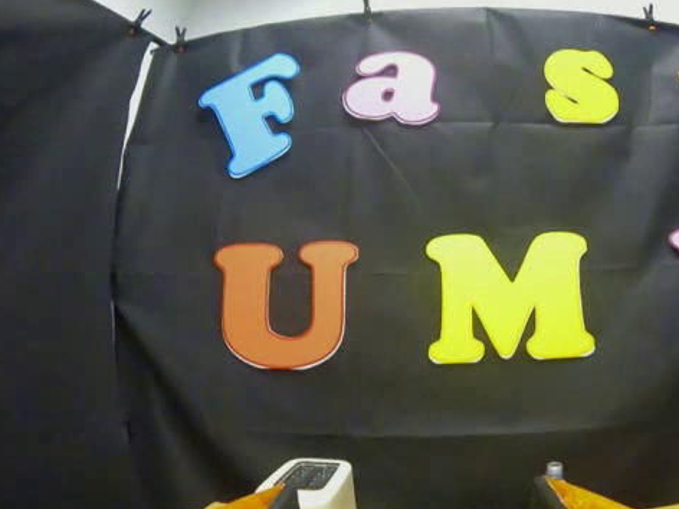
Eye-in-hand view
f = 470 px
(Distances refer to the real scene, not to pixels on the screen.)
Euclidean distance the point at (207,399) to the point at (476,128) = 87.9 centimetres.
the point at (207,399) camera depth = 91.2 centimetres.
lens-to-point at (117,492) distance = 78.7 centimetres.
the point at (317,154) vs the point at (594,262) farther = The point at (317,154).
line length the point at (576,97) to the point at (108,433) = 136.1 centimetres.
